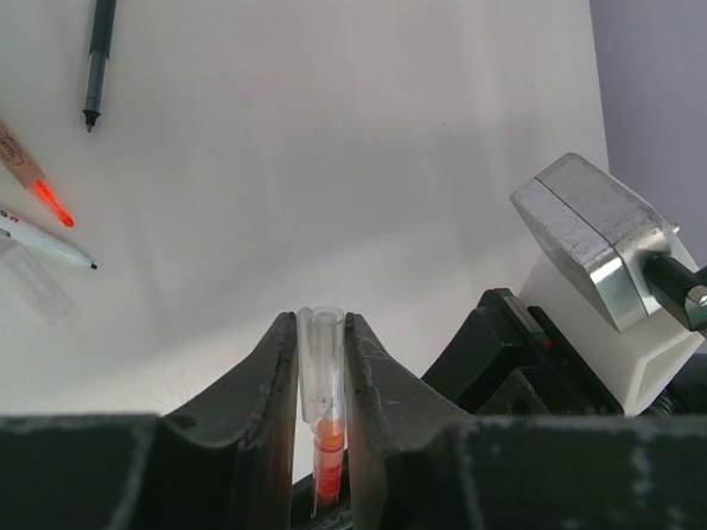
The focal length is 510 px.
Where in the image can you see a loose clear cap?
[32, 281]

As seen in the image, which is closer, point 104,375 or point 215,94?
point 104,375

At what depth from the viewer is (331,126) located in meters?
0.37

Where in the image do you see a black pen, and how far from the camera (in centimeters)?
(101, 46), 25.4 centimeters

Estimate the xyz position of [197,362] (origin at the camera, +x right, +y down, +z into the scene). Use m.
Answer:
(-0.093, 0.057, 0.297)

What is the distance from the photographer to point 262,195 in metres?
0.33

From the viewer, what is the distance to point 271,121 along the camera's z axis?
1.088 feet

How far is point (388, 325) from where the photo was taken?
1.333 ft

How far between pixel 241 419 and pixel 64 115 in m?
0.24

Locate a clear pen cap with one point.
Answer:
[323, 363]

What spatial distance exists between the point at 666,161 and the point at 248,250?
61.8cm

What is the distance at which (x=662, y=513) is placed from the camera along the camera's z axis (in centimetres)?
3.1

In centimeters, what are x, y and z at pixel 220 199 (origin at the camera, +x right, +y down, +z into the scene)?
(-8.2, -4.0, 30.6)

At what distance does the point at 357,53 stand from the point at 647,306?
303 mm

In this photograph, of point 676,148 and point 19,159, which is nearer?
point 19,159

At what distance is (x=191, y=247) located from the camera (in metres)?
0.29

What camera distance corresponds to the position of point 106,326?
26.1cm

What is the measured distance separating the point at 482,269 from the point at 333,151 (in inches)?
8.00

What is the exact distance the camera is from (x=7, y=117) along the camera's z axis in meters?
0.23

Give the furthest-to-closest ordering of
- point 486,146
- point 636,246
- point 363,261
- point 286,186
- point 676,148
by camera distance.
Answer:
point 676,148, point 486,146, point 363,261, point 286,186, point 636,246
